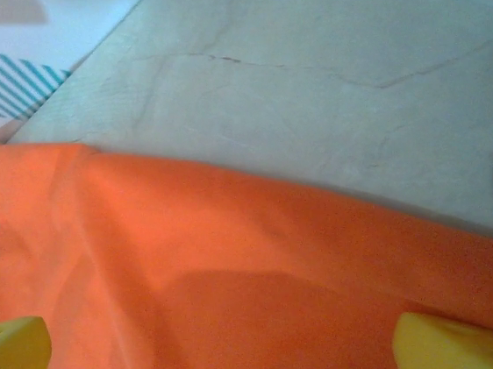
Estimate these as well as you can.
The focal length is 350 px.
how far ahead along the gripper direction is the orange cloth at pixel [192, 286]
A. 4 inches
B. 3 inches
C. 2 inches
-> C
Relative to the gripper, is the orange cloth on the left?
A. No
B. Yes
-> B
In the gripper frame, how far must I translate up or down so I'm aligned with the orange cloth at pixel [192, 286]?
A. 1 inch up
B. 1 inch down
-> B
